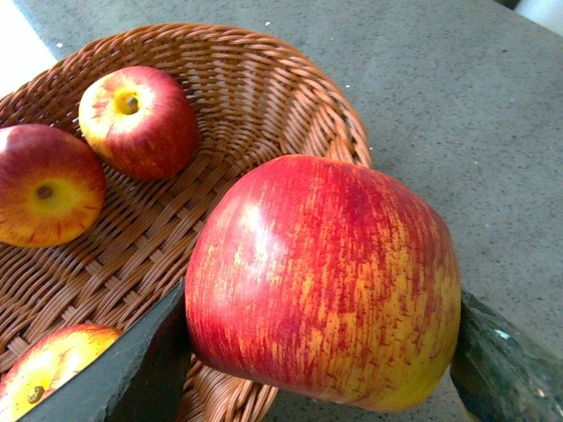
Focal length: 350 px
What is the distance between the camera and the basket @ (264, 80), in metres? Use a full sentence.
The basket @ (264, 80) sits 0.250 metres from the camera.
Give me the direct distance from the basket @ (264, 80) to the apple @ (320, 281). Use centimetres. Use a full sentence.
From the basket @ (264, 80) to the apple @ (320, 281) it is 21.4 centimetres.
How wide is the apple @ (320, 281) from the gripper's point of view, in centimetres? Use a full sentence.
The real-world width of the apple @ (320, 281) is close to 6.2 centimetres.
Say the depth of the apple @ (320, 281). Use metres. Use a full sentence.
Seen from the camera, the apple @ (320, 281) lies at a depth of 0.067 metres.
